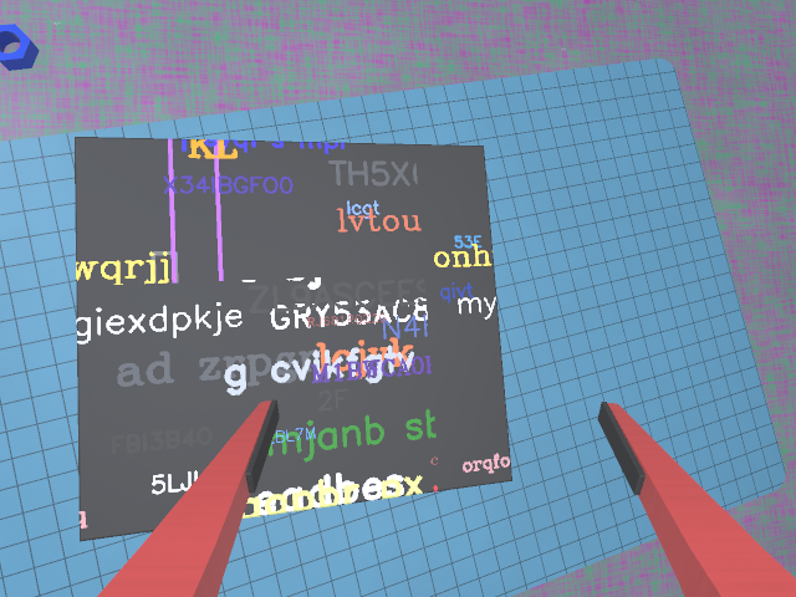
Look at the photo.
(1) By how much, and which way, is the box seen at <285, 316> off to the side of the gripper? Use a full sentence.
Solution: In the left-right direction, the box seen at <285, 316> is displaced from the claw by 5.9 centimetres left.
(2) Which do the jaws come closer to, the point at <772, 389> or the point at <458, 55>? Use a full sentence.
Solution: Measured against the point at <772, 389> and the point at <458, 55>, the gripper tips sit closer to the point at <458, 55>.
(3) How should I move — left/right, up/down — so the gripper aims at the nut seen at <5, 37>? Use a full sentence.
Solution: You point straight at the nut seen at <5, 37> after moving 22.4 centimetres left and 9.5 centimetres up.
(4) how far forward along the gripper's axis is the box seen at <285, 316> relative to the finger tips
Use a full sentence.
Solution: To be level with the box seen at <285, 316>, the gripper must still advance 6.3 centimetres.
